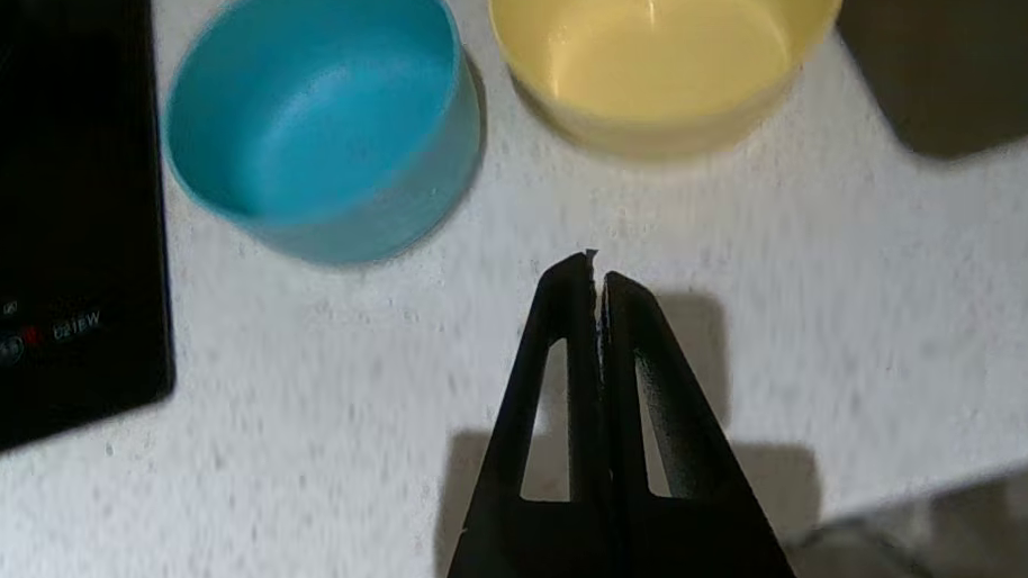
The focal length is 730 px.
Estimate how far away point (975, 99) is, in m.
0.258
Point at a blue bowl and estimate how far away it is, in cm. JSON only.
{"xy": [327, 109], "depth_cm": 30.7}
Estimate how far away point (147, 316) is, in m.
0.294
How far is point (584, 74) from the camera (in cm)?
29.3
